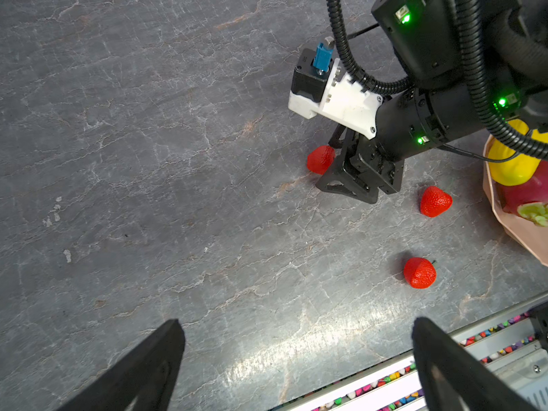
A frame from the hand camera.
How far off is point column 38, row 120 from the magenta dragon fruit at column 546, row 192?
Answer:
67.3 cm
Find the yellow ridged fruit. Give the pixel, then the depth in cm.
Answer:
column 513, row 166, 26.2 cm
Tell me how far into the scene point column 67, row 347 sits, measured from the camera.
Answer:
28.6 cm
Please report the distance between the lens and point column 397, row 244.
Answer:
32.5 cm
